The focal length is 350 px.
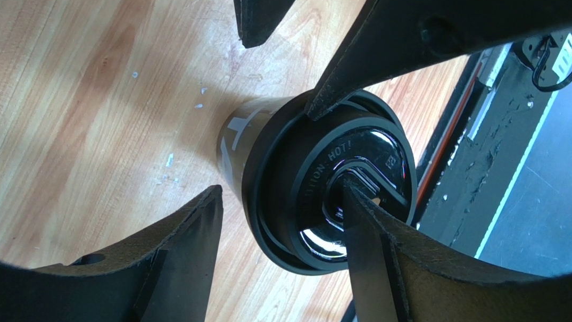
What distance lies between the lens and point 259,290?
0.273 meters

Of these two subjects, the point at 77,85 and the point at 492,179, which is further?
the point at 492,179

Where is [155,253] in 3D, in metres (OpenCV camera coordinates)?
(-0.030, 0.021, 0.078)

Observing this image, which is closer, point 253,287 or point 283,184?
point 283,184

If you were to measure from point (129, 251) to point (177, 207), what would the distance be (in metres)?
0.149

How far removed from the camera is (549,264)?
520mm

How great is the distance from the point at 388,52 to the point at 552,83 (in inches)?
16.87

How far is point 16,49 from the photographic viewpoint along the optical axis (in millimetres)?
164

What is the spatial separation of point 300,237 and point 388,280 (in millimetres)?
58

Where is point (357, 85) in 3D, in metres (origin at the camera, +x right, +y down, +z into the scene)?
(0.020, -0.021, 0.096)

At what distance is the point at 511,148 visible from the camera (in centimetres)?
38.9

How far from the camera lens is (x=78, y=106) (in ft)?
0.598

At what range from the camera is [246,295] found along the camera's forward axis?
26.8 centimetres

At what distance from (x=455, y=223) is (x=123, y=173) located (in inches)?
13.14

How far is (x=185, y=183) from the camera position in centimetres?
22.2

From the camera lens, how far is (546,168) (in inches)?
17.54

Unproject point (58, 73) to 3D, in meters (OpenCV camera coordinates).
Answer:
(-0.117, -0.045, 0.174)

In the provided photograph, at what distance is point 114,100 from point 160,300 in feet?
0.487

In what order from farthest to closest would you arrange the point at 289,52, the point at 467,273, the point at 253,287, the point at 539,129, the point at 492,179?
1. the point at 539,129
2. the point at 492,179
3. the point at 253,287
4. the point at 289,52
5. the point at 467,273

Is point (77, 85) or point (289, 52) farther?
point (289, 52)

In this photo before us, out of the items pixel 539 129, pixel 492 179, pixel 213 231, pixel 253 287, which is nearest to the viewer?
pixel 213 231

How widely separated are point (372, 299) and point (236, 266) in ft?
0.570

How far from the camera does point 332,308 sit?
12.57 inches
